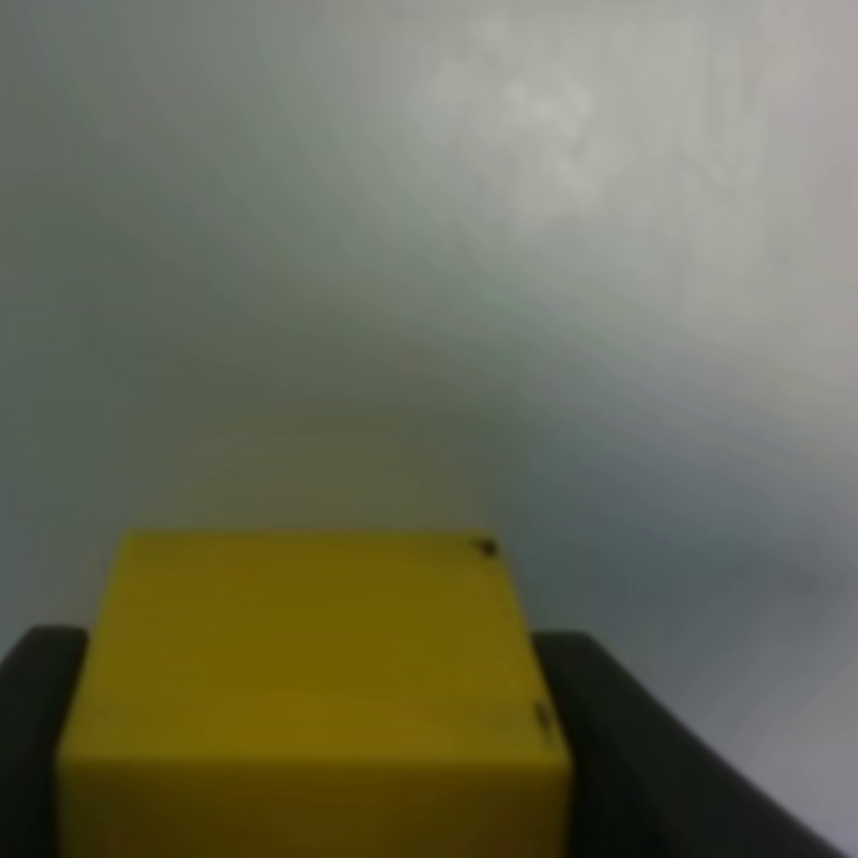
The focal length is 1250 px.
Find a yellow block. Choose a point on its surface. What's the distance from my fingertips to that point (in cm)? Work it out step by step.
Where the fingertips would meet: at (312, 675), depth ~ 12.4 cm
Yellow block: at (296, 693), depth ~ 10.9 cm
Forward = object depth - fingertip depth = 10.9 - 12.4 = -1.5 cm
Right of the fingertips ~ -0.2 cm
Down from the fingertips ~ -0.2 cm
Straight-line distance = sqrt(forward**2 + right**2 + down**2) = sqrt((-1.5)**2 + (-0.2)**2 + (-0.2)**2) = 1.5 cm
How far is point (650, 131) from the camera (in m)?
0.127
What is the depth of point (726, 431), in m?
0.136
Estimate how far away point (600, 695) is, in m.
0.104
